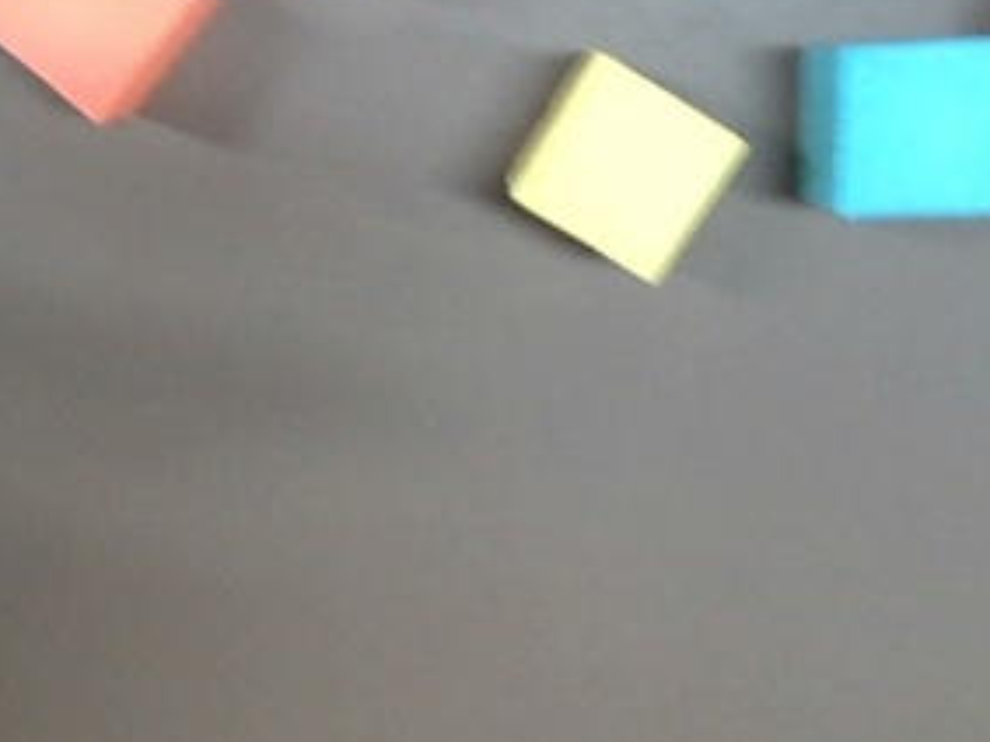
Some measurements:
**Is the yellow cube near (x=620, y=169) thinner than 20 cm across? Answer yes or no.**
yes

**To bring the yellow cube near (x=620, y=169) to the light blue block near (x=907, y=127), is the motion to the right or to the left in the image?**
right

